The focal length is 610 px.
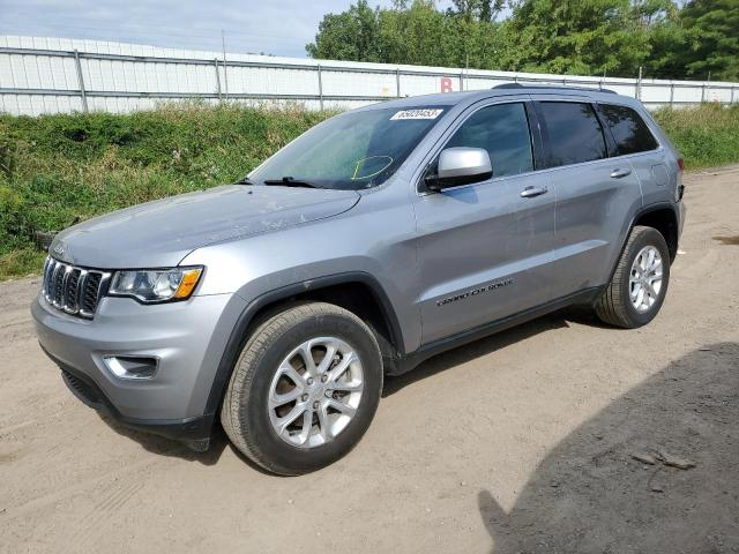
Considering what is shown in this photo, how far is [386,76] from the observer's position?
20.4 meters

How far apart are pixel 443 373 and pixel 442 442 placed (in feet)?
2.94

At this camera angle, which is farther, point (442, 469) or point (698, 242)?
point (698, 242)

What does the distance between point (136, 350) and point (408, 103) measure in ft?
7.73

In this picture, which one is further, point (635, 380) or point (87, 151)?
point (87, 151)

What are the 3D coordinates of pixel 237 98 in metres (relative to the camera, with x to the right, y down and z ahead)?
(-3.75, -5.06, 17.27)

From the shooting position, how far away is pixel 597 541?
238 centimetres

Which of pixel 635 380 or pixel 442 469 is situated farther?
pixel 635 380

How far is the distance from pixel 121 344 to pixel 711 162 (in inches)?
857

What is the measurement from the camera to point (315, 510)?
2.66 metres

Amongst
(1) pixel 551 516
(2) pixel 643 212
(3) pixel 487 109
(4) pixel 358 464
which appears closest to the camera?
(1) pixel 551 516

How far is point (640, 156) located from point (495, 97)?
1526 millimetres

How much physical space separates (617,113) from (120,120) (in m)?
11.5

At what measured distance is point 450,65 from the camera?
42.7 m

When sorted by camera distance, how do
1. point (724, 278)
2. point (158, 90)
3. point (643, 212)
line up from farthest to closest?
point (158, 90) > point (724, 278) > point (643, 212)

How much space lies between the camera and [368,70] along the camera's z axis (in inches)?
782

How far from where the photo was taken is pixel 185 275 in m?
2.50

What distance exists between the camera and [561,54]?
39.8 metres

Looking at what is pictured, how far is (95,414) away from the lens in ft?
11.8

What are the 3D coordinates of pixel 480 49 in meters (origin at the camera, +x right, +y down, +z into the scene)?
(7.46, -15.27, 40.72)

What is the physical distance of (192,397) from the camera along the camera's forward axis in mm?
2553

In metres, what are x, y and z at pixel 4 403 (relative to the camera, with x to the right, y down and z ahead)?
(-2.28, 0.79, 3.80)

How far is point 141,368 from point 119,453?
897 mm
